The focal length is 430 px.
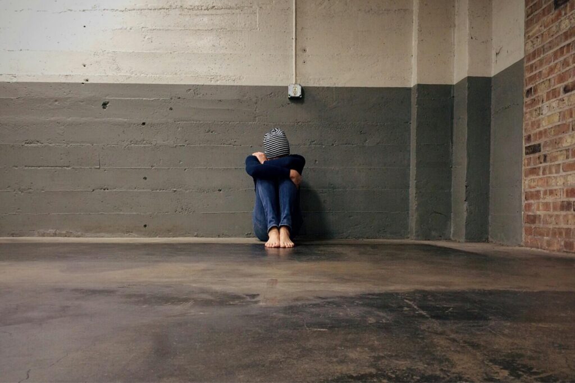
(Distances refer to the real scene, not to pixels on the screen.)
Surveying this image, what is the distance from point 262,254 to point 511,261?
1.57 m

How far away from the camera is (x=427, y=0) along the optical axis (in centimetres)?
427

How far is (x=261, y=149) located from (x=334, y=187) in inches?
32.7

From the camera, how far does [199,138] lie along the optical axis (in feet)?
14.2

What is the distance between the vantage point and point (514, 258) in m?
2.81

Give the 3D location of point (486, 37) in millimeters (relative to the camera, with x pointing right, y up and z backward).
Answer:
(1867, 1446, -4031)

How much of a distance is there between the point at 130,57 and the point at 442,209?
3.48 metres

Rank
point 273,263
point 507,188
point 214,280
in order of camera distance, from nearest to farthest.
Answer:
1. point 214,280
2. point 273,263
3. point 507,188

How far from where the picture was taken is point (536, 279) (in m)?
1.96

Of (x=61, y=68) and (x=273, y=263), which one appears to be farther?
(x=61, y=68)

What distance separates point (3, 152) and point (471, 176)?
4.56 meters

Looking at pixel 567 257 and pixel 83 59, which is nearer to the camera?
pixel 567 257

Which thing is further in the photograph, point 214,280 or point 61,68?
point 61,68

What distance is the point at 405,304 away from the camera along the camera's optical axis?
148cm

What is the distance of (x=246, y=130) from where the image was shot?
4.34 metres

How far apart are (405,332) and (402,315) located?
0.57 ft

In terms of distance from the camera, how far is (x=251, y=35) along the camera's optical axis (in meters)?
4.36

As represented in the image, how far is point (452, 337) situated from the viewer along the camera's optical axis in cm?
112

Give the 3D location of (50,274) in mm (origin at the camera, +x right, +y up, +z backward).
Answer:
(-1161, -405, -2104)

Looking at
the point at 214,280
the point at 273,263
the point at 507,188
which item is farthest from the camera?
the point at 507,188

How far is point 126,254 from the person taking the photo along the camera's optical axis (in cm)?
293

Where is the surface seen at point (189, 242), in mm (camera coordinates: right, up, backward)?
(-880, -456, -3857)

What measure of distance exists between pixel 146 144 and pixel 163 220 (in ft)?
2.60
